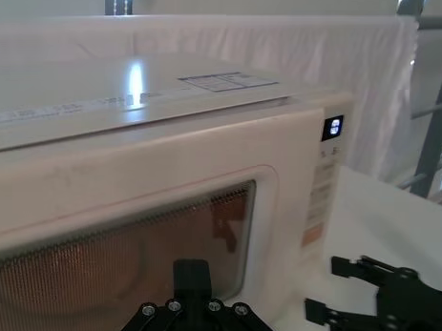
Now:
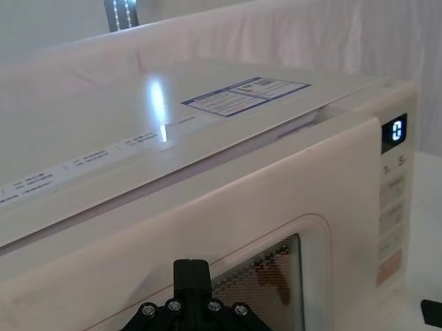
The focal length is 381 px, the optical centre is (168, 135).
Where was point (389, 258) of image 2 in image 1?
[314, 226]
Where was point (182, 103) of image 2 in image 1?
[178, 79]
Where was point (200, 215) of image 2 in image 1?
[197, 143]
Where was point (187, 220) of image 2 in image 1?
[188, 145]
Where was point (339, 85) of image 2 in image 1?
[299, 86]
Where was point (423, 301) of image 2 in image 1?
[332, 257]
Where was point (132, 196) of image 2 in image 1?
[149, 124]
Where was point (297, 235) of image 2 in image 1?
[254, 181]
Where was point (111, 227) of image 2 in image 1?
[138, 137]
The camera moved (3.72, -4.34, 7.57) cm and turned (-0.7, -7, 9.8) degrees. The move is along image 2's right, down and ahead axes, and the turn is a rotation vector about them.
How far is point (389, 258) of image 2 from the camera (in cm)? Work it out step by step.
Same point in image 1: (314, 226)
Lens distortion: small
With the camera's turn undone = (314, 226) rotated by (0.7, 7, -9.8) degrees = (384, 195)
Shift in y = 195 - 258 = -63 px
Pixels from centre = 195 - 135 = 60 px
Depth = (focal length × move down - pixels from centre × move ahead) / shift = (381 × (-4.34) - 60 × 7.57) / (-63) = (-1653.54 - 454.2) / (-63) = -2107.74 / (-63) = 33.5 cm
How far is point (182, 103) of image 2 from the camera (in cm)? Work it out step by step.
Same point in image 1: (178, 79)
Lens distortion: small
With the camera's turn undone = (178, 79) rotated by (0.7, 7, -9.8) degrees = (215, 69)
Shift in y = 69 - 103 = -34 px
Pixels from centre = 69 - 135 = -66 px
Depth = (focal length × move down - pixels from centre × move ahead) / shift = (381 × (-4.34) - (-66) × 7.57) / (-34) = (-1653.54 - (-499.62)) / (-34) = -1153.92 / (-34) = 33.9 cm
